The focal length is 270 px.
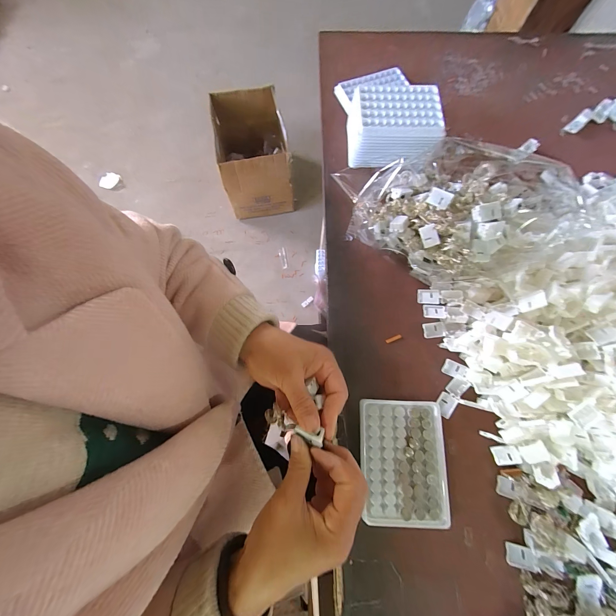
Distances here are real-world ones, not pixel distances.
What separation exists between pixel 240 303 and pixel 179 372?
97 mm

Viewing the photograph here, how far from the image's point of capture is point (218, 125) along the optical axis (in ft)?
3.98

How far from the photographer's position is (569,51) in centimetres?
54.2

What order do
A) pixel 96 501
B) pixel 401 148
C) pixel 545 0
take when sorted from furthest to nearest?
pixel 545 0
pixel 401 148
pixel 96 501

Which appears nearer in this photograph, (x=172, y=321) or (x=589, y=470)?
(x=172, y=321)

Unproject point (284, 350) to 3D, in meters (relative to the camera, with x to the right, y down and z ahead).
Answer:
(-0.024, 0.043, 0.269)

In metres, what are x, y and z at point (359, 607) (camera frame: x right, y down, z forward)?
(0.055, 0.319, 0.286)

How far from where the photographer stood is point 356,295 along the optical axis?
39.0 cm

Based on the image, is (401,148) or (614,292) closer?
(614,292)

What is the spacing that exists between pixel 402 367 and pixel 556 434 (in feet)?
0.57

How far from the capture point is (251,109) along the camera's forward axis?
1151mm

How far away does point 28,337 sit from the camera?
0.15 meters

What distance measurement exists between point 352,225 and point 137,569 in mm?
403

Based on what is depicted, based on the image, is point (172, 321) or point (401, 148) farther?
point (401, 148)

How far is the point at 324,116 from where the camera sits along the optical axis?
512 millimetres

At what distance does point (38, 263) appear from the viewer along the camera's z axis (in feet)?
0.57

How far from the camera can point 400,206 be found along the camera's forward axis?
1.264 feet

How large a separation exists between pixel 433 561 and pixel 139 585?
296 mm

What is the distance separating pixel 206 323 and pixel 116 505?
0.578 ft

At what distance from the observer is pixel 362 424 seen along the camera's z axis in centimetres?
32.9

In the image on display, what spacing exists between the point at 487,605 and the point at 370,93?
25.93 inches

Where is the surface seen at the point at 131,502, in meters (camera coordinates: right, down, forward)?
(-0.113, 0.125, 0.172)

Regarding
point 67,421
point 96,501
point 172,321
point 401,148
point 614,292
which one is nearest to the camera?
point 96,501
